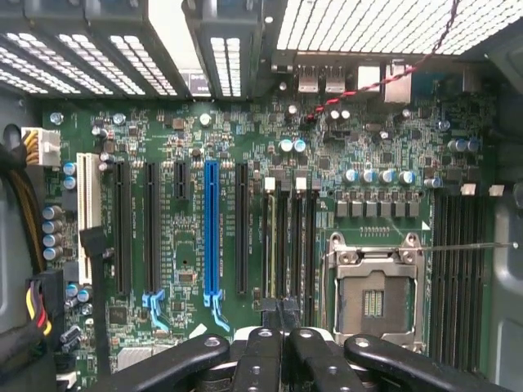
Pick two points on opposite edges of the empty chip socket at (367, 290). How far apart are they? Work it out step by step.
Actual size ≈ 6.6 cm
Endpoints: (337, 290), (424, 291)
Size in the image = √((424 - 337)² + (291 - 290)²) = 87 px
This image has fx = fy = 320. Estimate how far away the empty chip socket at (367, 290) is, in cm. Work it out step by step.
Depth = focal length · actual size / size in the image = 320 · 6.6 / 87 = 24.3 cm
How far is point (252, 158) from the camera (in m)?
0.23
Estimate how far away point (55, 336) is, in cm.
21.4
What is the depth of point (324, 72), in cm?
21.3
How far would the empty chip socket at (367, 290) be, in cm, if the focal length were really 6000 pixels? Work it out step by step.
Depth = focal length · actual size / size in the image = 6000 · 6.6 / 87 = 455.2 cm
